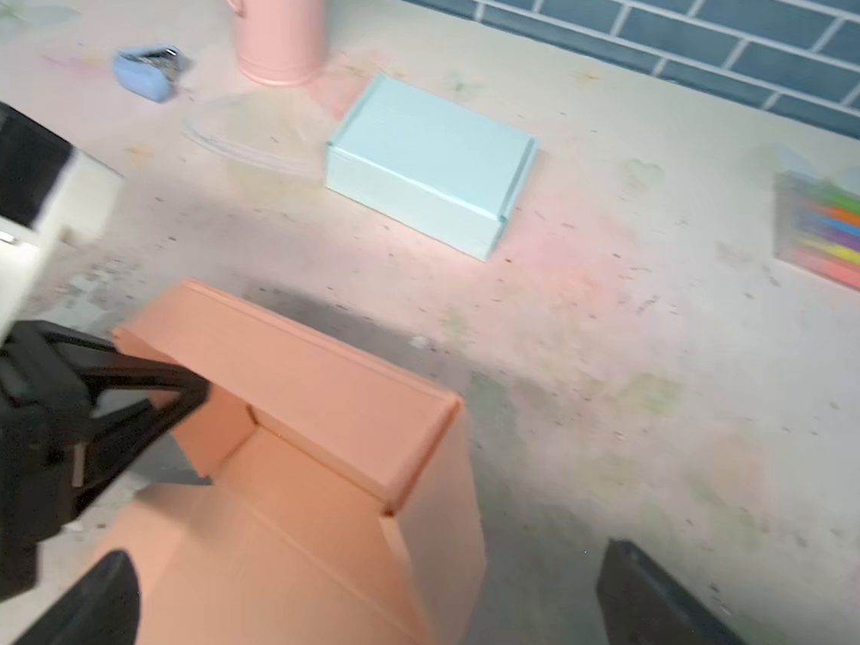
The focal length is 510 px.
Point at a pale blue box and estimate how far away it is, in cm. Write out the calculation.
Location: (434, 157)
Opposite edges: (341, 123), (516, 202)
Size in the image = √((516 − 341)² + (202 − 123)²) = 192 px
Physical size ≈ 15.4 cm
Distance = focal length × physical size / size in the image = 510 × 15.4 / 192 = 40.9 cm
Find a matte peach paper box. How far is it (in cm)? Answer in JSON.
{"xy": [314, 403], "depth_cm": 16.9}
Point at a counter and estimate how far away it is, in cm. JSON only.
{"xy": [646, 355], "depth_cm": 38.6}
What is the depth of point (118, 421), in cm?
23.7
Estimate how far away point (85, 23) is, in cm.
54.0
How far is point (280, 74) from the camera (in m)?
0.505
